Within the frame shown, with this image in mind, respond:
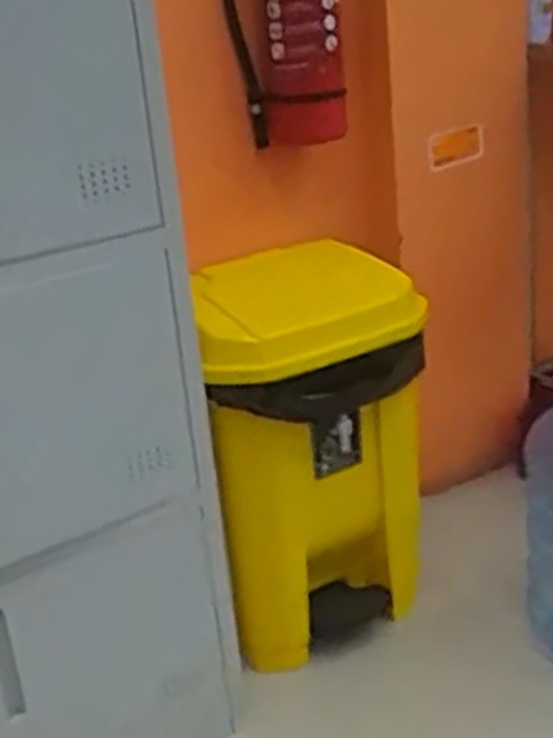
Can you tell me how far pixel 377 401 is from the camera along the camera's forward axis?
140.0cm

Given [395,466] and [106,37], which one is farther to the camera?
[395,466]

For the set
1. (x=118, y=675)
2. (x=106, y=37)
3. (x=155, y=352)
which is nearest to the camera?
(x=106, y=37)

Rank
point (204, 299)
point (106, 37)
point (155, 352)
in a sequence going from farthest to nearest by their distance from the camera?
point (204, 299)
point (155, 352)
point (106, 37)

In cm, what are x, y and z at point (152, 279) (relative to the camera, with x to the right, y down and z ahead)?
(-14.8, -10.7, 114.1)

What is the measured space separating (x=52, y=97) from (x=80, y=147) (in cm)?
8.7

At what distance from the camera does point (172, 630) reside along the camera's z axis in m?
1.475

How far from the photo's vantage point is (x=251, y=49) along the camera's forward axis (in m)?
1.448

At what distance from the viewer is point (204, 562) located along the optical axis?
1.388 metres

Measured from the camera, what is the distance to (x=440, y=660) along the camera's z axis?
64.47 inches

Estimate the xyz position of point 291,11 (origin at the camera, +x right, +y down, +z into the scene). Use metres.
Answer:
(0.022, -0.506, 1.350)

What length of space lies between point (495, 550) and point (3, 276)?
0.962 metres

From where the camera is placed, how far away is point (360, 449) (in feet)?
4.711

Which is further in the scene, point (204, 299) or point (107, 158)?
point (204, 299)

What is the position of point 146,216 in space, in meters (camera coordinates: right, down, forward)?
(-0.149, -0.175, 1.097)

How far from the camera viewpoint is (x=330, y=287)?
4.500 ft

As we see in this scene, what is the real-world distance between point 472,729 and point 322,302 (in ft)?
2.533

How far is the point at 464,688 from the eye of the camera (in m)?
1.620

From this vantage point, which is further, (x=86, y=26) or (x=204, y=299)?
(x=204, y=299)

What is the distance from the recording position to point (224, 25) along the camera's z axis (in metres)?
1.484

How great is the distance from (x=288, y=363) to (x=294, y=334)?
5.0cm

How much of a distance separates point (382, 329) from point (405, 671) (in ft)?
2.130

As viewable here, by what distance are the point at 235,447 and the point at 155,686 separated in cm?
39.9
